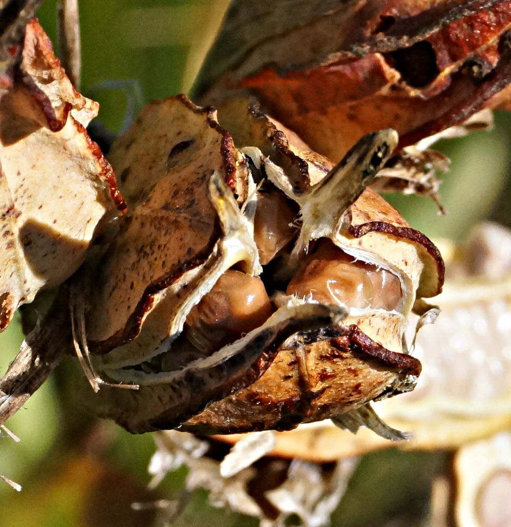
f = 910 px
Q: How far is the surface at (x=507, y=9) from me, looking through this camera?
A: 7.4 centimeters
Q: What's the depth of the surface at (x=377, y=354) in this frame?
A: 6.4 centimeters
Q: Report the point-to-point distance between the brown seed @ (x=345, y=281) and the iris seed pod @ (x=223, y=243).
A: 0.9 centimeters
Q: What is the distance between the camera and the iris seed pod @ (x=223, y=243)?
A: 6.3 centimeters
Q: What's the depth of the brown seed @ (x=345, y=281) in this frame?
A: 6.4 centimeters
